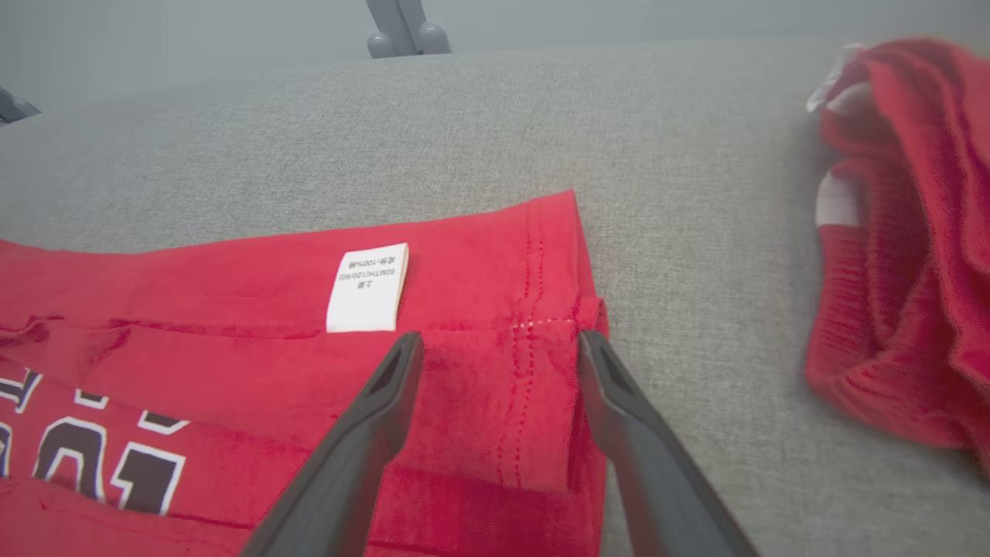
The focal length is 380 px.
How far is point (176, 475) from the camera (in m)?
0.130
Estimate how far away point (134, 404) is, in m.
0.142
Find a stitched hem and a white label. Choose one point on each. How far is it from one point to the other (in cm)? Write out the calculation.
Stitched hem: at (534, 325), depth: about 11.3 cm
White label: at (367, 288), depth: about 13.4 cm
Difference in the image plane: about 5.8 cm
Depth difference = 13.4 - 11.3 = 2.1 cm
Total distance = sqrt(difference in the image plane^2 + depth difference^2) = sqrt(5.8^2 + 2.1^2) = 6.2 cm
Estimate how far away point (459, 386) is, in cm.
11.4
